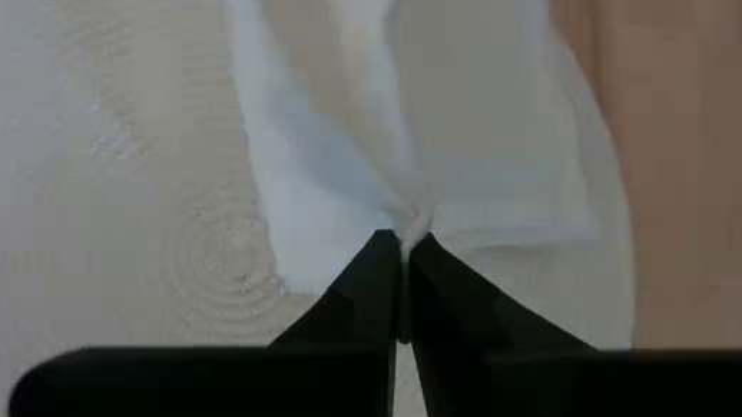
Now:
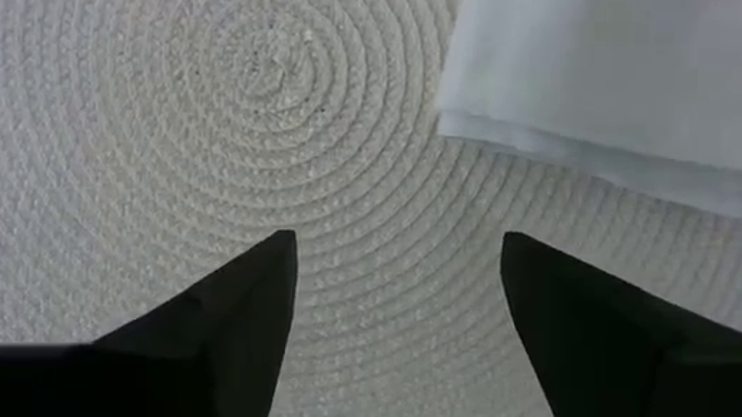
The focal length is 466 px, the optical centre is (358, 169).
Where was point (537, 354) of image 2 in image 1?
on the gripper
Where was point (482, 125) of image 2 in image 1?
hidden
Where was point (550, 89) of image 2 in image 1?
hidden
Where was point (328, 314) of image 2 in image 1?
out of view
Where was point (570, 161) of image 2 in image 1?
hidden
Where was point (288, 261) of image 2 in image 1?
on the gripper
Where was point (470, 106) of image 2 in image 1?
hidden
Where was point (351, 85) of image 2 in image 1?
hidden
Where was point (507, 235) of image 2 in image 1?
on the gripper
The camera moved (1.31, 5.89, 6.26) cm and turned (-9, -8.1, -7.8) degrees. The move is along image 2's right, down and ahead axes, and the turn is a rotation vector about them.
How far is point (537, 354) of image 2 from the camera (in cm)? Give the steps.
Same point in image 1: it moves with the camera, so can't triangulate
Estimated depth ≈ 8.9 cm
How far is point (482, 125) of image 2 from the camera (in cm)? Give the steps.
Same point in image 1: hidden, so can't triangulate
Estimated depth ≈ 14.8 cm
